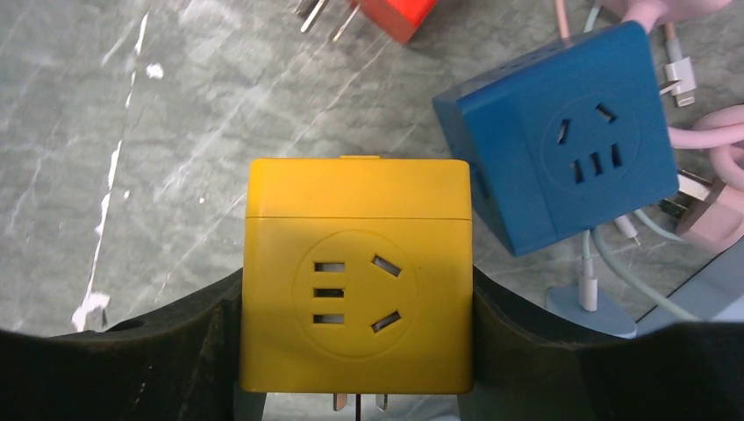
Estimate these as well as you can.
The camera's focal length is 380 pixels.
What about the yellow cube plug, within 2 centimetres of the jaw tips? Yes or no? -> no
